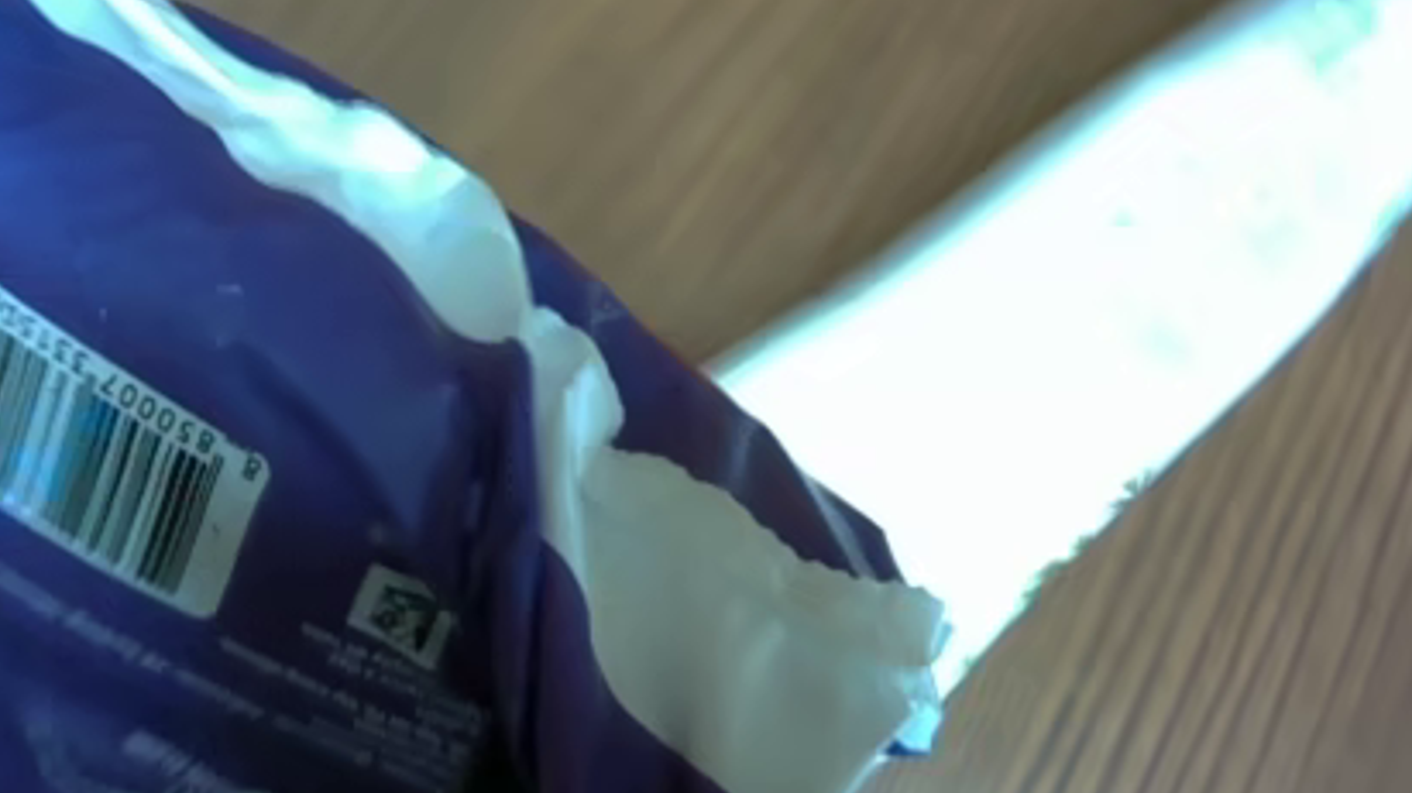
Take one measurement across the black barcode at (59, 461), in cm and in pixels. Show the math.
Physical size ~ 2.1 cm
Edge pixels: (23, 516), (103, 396)
Apparent size = sqrt((103 - 23)**2 + (516 - 396)**2) = 144 px
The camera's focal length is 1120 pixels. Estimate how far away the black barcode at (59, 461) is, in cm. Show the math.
Depth = focal length * physical size / apparent size = 1120 * 2.1 / 144 = 16.3 cm
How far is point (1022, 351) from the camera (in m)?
0.198
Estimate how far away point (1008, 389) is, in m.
0.196
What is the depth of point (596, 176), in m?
0.209
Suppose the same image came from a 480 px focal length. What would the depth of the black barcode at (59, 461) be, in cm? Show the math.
Depth = focal length * physical size / apparent size = 480 * 2.1 / 144 = 7.0 cm
